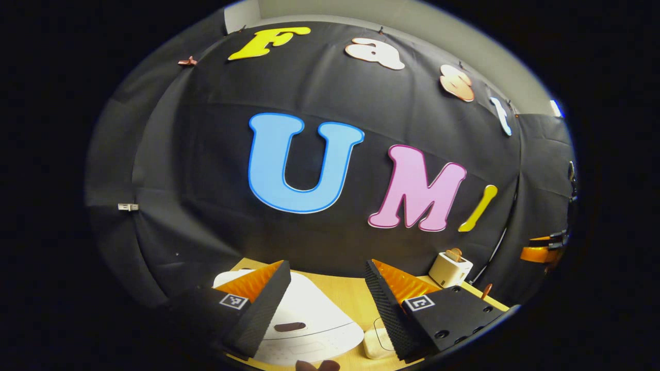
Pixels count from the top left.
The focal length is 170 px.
Would you say point 330,237 lies more than 300 mm from where the camera is? Yes or no?

Yes

Would you say point 361,138 lies more than 200 mm from where the camera is? Yes or no?

Yes

Would you say point 259,289 lies more than 200 mm from where the camera is? Yes or no?

No

